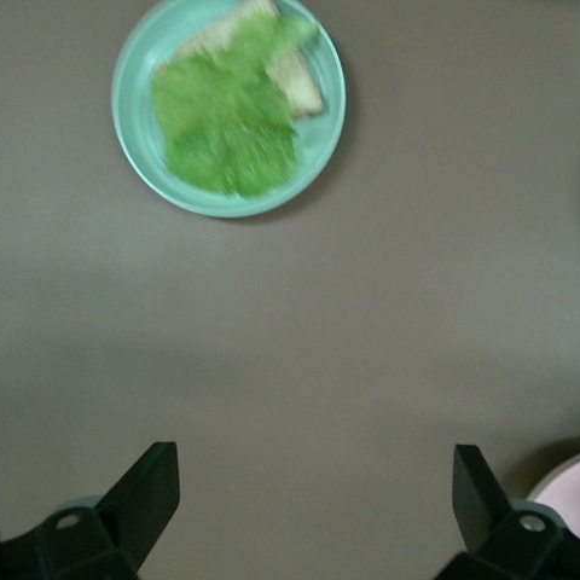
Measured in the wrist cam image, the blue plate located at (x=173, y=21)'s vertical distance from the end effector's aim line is twenty-eight centimetres up.
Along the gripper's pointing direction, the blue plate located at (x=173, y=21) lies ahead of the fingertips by twenty-six centimetres.
